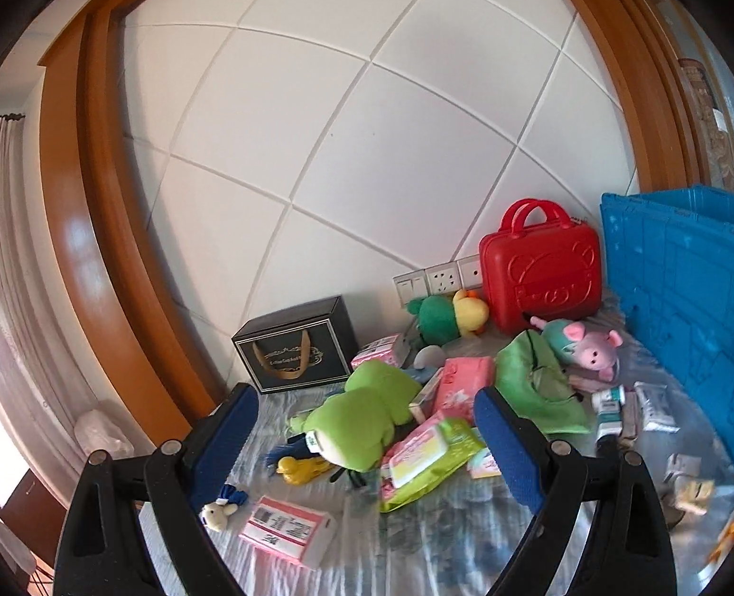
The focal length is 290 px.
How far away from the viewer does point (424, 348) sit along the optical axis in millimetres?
592

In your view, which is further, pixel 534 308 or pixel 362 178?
pixel 362 178

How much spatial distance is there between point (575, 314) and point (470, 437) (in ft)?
1.419

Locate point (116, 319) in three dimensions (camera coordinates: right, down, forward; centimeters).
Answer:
(-72.0, 5.4, 60.5)

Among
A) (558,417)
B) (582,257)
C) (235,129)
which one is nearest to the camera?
(558,417)

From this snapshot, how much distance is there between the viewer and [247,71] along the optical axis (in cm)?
53.2

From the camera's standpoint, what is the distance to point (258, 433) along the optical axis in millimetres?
563

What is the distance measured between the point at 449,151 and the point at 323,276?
434 mm

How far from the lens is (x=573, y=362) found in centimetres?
42.4

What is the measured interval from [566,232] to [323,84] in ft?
2.107

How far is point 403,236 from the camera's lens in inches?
26.83

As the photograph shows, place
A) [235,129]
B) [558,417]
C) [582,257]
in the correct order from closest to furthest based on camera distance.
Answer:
[558,417]
[582,257]
[235,129]

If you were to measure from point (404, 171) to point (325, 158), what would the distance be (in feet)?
0.608

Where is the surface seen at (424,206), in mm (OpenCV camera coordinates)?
(136, -216, 655)

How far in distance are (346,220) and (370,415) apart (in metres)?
0.448

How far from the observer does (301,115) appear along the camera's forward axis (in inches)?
22.97

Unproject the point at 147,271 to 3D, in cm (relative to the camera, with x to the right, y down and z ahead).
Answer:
(-58.1, -7.6, 61.3)

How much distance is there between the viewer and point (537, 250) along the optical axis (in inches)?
20.38

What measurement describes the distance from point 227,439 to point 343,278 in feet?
2.118

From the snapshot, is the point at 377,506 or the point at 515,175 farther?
the point at 515,175

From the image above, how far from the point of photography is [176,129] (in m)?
0.575

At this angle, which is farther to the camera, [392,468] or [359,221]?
[359,221]

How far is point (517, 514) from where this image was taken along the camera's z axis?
0.253 meters
